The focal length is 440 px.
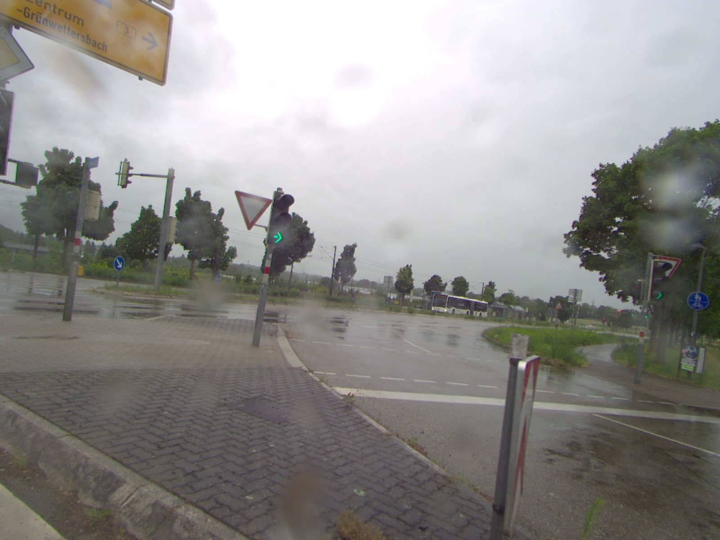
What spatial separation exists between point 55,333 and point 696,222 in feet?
62.6

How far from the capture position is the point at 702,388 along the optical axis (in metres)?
14.7

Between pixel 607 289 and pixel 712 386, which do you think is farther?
pixel 607 289

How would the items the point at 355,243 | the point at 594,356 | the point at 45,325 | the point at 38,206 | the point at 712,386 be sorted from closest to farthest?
the point at 45,325 → the point at 712,386 → the point at 594,356 → the point at 38,206 → the point at 355,243

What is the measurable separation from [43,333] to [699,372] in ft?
61.2

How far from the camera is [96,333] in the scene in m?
8.47

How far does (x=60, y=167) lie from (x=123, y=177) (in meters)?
18.5

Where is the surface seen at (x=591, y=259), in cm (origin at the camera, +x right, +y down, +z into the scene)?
(1011, -41, 1966)

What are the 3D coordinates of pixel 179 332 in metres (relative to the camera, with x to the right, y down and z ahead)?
(-4.13, 1.38, 10.03)

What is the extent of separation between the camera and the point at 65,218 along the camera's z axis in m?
34.7

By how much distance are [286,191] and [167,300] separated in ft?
37.5

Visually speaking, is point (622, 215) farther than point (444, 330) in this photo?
No

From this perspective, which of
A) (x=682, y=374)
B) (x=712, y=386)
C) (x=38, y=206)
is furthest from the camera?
(x=38, y=206)

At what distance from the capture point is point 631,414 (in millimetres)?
8292

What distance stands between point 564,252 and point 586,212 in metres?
2.01

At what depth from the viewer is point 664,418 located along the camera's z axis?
849cm

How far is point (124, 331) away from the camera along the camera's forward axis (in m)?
9.16

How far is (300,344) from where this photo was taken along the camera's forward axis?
1148 cm

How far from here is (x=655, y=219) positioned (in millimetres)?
16544

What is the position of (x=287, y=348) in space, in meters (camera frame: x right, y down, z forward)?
(-1.67, 1.72, 10.06)

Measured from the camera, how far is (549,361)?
15431 mm

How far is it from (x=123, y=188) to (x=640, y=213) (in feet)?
78.7

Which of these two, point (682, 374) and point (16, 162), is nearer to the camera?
point (16, 162)
